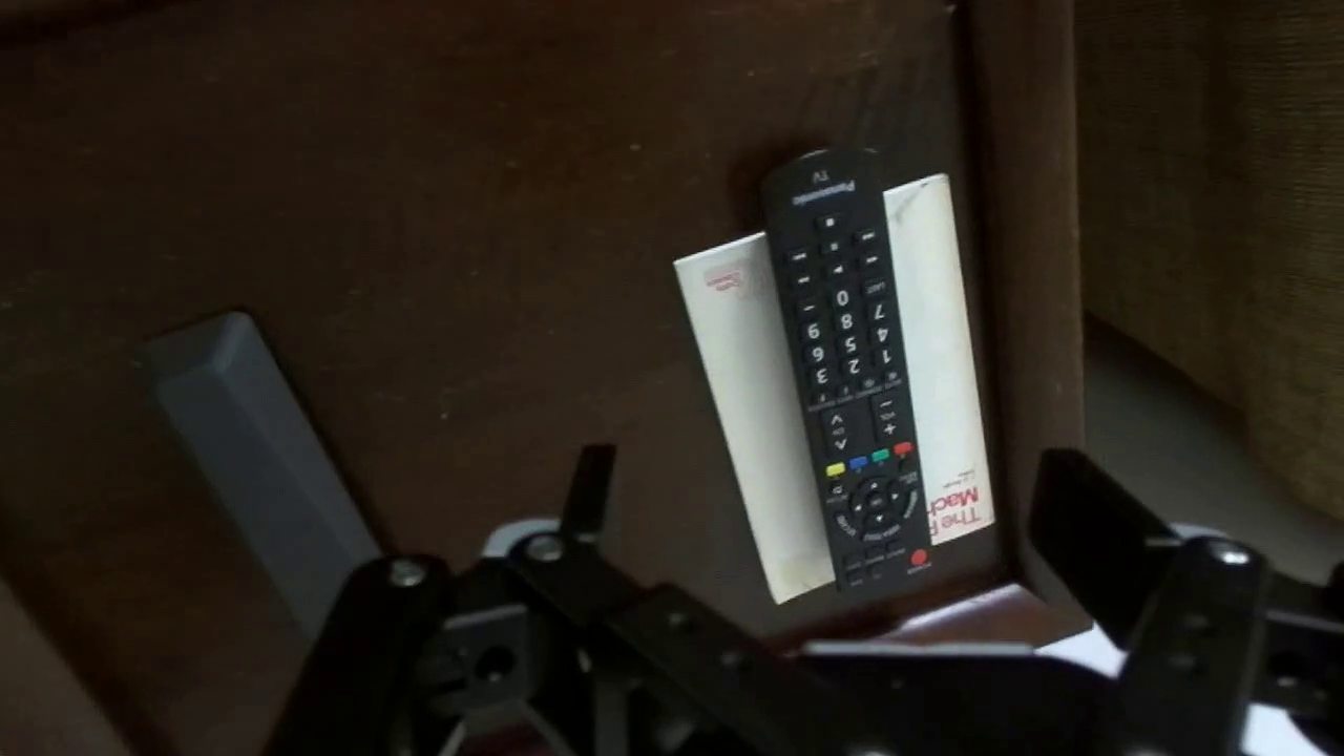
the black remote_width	4.9 cm
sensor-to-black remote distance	30.0 cm
